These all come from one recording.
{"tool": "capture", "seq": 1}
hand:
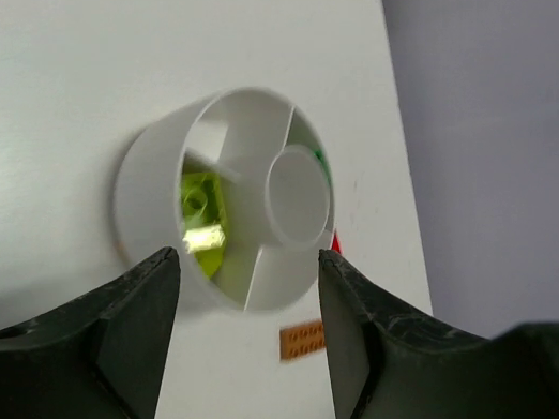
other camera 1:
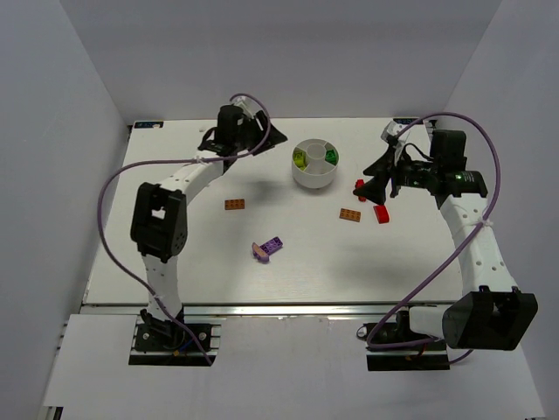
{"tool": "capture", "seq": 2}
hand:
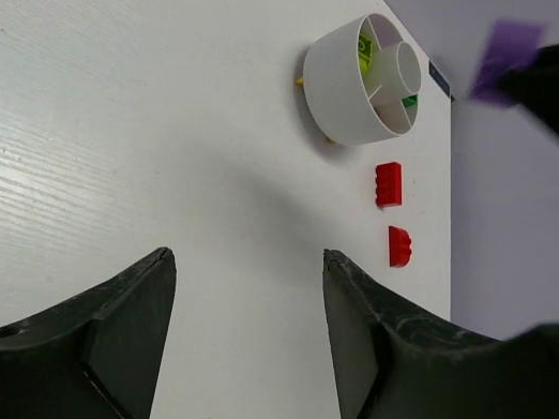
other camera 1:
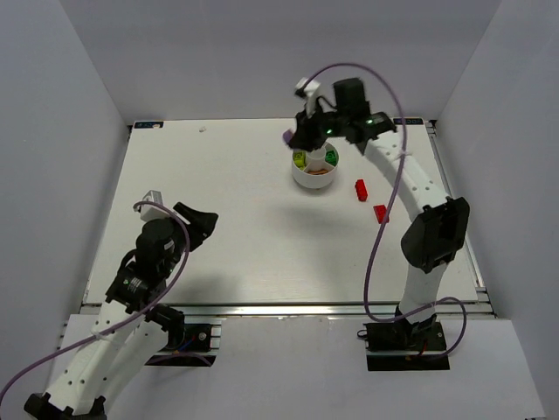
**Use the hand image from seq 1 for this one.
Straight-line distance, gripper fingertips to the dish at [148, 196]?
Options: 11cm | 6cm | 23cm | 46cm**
11cm

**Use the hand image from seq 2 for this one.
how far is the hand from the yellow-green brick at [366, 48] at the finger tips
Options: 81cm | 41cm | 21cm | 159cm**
41cm

